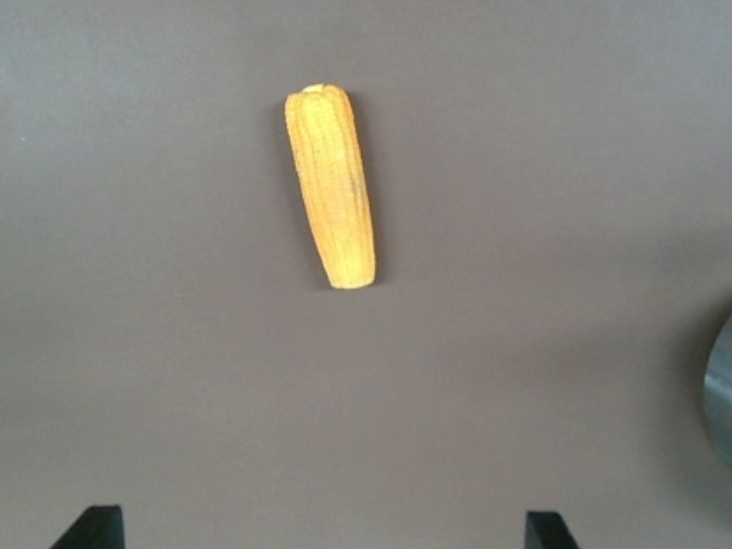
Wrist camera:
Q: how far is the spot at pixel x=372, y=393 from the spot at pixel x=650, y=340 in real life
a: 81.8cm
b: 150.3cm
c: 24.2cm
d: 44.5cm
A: c
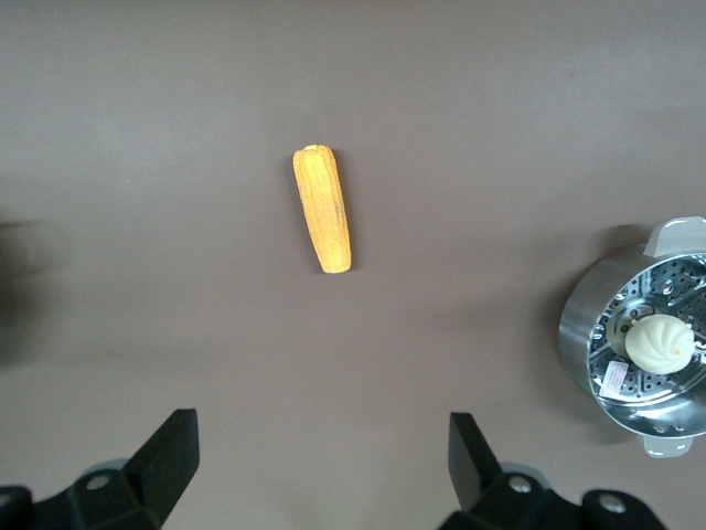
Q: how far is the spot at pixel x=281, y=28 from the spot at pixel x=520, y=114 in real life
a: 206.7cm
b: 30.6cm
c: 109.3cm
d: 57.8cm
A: b
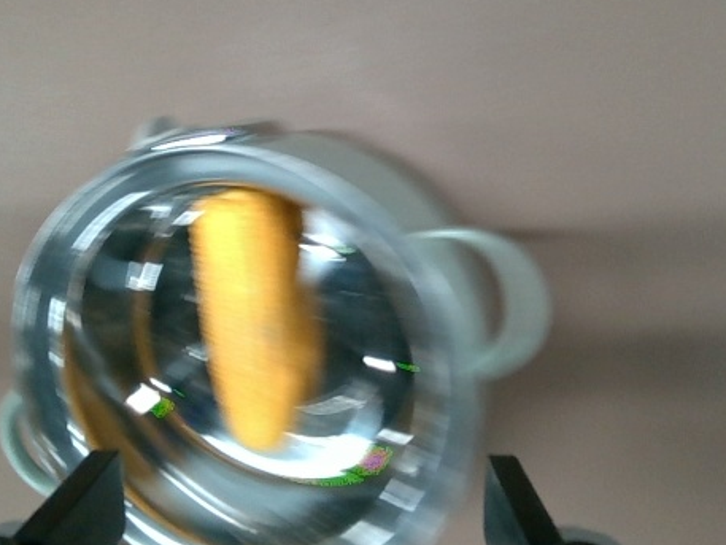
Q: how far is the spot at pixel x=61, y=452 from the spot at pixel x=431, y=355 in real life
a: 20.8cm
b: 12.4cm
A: a
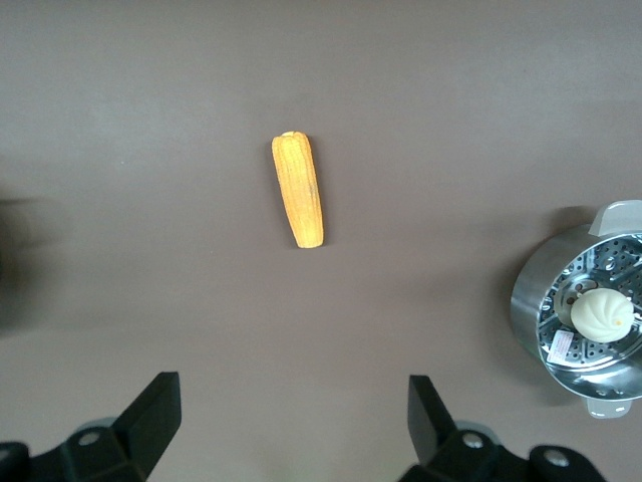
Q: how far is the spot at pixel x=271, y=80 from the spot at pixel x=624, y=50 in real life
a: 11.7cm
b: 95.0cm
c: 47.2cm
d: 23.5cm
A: c
